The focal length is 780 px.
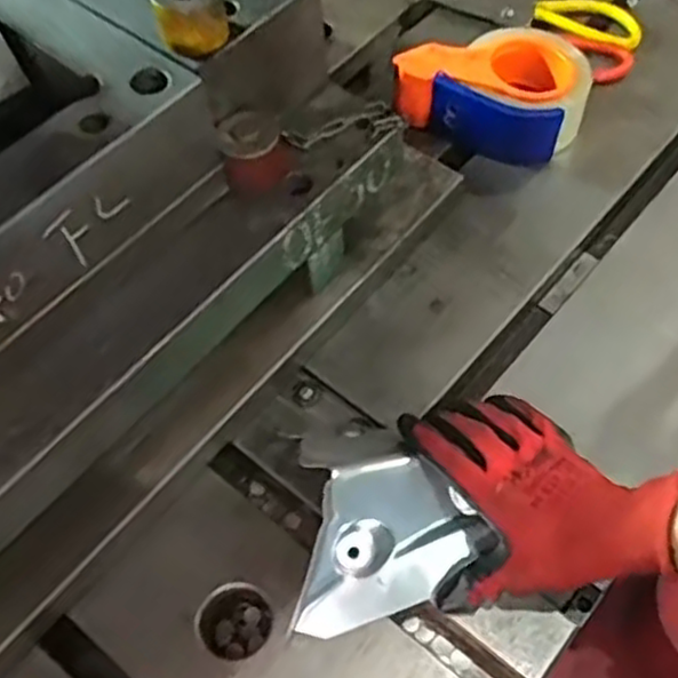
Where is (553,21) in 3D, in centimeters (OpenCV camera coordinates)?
(21.3, -31.3, 76.9)

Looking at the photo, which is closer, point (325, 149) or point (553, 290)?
point (325, 149)

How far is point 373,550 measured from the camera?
1.611 ft

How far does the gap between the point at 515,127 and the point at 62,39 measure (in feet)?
1.19

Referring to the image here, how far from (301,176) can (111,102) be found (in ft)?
0.43

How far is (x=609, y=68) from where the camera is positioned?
748mm

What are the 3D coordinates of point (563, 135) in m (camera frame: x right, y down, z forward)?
(0.202, -0.183, 0.694)

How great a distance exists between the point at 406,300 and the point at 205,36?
0.812 feet

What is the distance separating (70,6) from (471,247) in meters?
0.34

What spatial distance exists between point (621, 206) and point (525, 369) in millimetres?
203

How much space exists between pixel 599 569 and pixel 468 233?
0.33 metres

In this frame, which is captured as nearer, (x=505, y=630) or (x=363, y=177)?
(x=505, y=630)

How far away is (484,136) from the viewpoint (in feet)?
2.25

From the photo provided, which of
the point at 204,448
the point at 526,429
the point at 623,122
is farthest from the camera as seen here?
the point at 623,122

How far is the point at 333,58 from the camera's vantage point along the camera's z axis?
0.70 metres

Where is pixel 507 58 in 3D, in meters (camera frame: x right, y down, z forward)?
(0.150, -0.249, 0.695)

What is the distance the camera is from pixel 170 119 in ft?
1.49

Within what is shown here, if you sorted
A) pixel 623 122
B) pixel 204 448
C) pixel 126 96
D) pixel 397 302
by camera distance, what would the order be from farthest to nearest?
pixel 623 122 → pixel 397 302 → pixel 204 448 → pixel 126 96

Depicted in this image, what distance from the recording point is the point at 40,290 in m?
0.44

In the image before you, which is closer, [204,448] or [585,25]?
[204,448]

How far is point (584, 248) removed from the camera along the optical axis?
0.69m

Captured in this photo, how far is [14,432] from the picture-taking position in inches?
17.40

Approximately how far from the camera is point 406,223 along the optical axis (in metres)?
0.63
